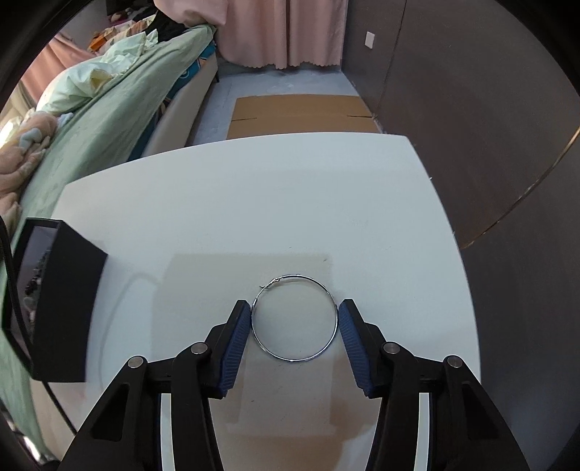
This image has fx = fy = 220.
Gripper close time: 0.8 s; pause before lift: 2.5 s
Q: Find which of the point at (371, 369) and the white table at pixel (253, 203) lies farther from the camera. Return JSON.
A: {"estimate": "white table at pixel (253, 203)"}
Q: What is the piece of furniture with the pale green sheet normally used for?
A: Sleeping or resting
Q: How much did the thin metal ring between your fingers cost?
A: Can't tell from the photo
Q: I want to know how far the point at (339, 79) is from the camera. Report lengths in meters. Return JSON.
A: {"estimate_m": 1.082}
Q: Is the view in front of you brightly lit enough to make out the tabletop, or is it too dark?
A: Bright enough to make out
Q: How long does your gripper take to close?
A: 0.8 s
